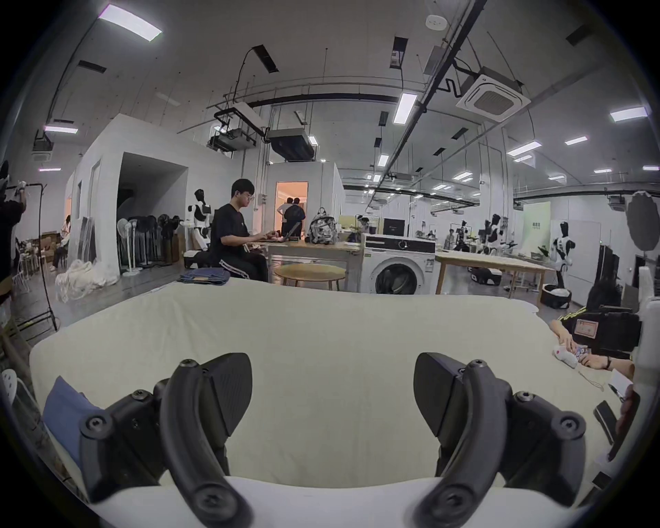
Which is at a greater distance from the camera, point (350, 174) or point (181, 232)? Reply in plain English. -> Looks like point (350, 174).
How long would a straight line from point (176, 168) to point (263, 166) be? (in m) Reply in plain English. -> About 2.97 meters, straight-line.
Is it point (353, 110) or point (222, 325) that's closer to the camera? Reply in plain English. -> Should be point (222, 325).
